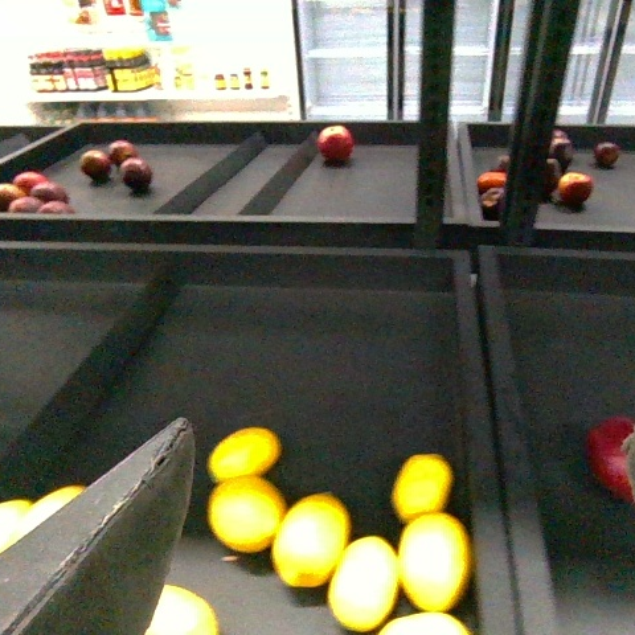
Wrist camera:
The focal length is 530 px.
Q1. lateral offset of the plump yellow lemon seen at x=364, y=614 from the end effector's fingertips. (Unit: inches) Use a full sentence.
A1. The horizontal offset in the image from the tool tip to the plump yellow lemon seen at x=364, y=614 is 0.4 inches to the left.

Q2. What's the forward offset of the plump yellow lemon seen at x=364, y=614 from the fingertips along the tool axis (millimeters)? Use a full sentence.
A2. The remaining forward travel before the fingers are even with the plump yellow lemon seen at x=364, y=614 is 180 millimeters.

